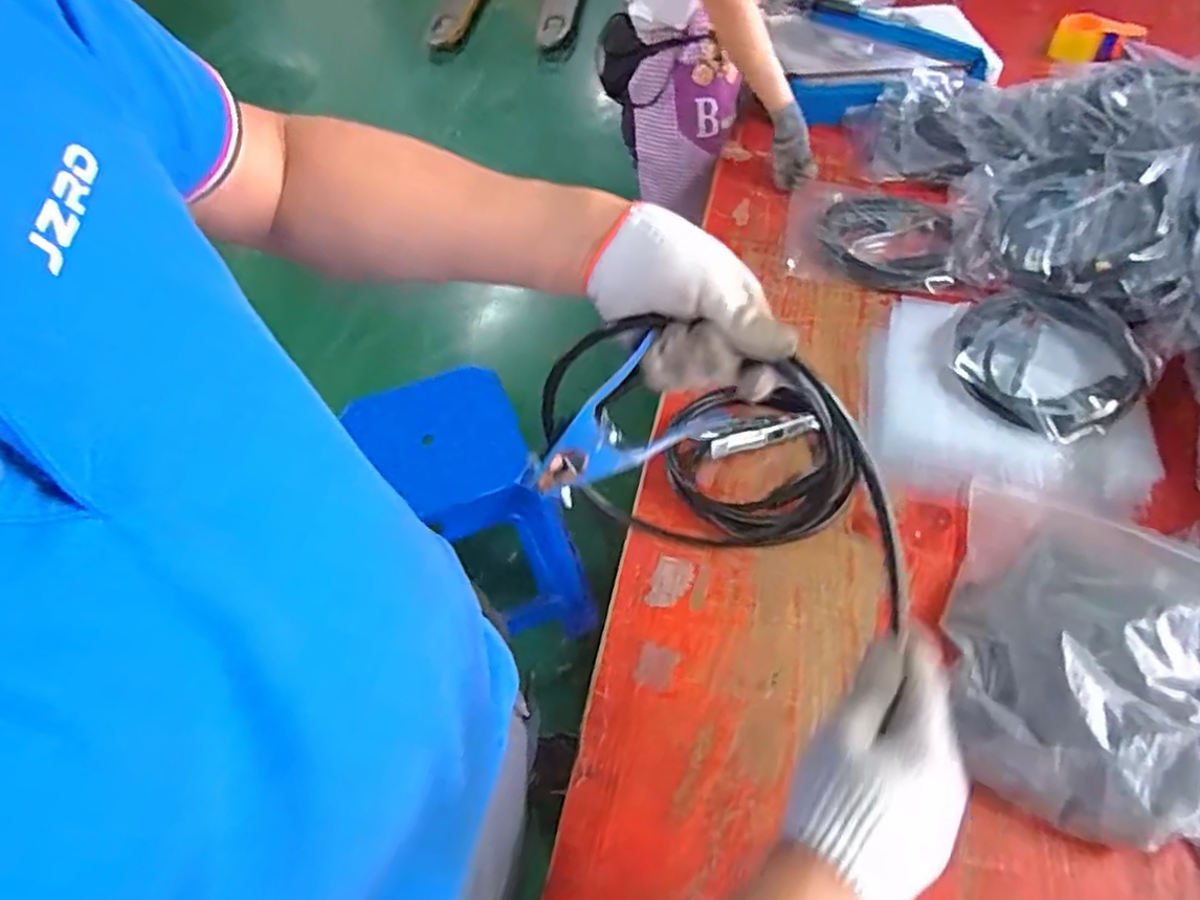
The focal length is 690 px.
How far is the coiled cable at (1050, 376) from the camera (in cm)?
91.1
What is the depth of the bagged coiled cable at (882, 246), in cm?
112.3
